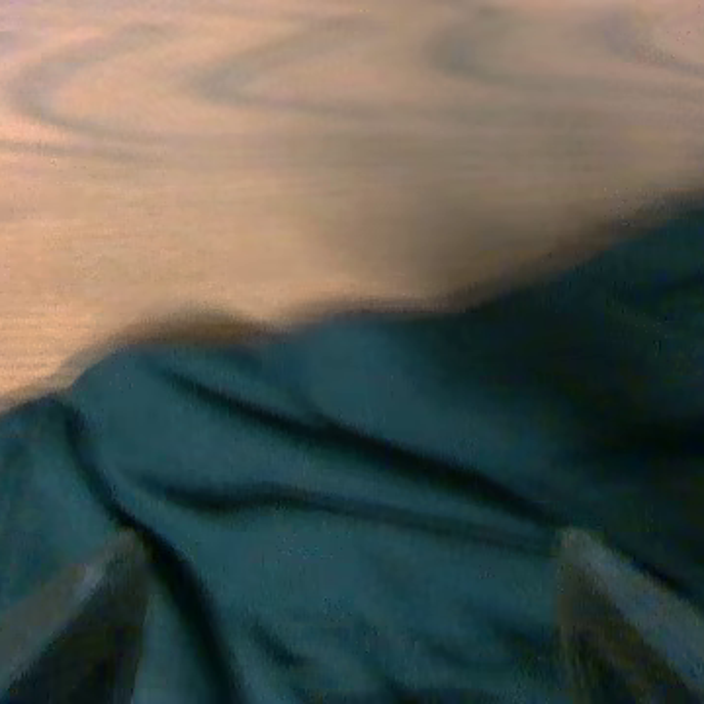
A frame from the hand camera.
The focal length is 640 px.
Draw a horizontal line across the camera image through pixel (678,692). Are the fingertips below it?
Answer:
no
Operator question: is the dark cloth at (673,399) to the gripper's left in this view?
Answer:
no
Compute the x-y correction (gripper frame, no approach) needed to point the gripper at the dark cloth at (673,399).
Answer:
right 155 mm, down 77 mm
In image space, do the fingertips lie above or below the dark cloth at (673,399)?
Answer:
below
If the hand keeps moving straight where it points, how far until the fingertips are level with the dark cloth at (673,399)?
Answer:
195 mm
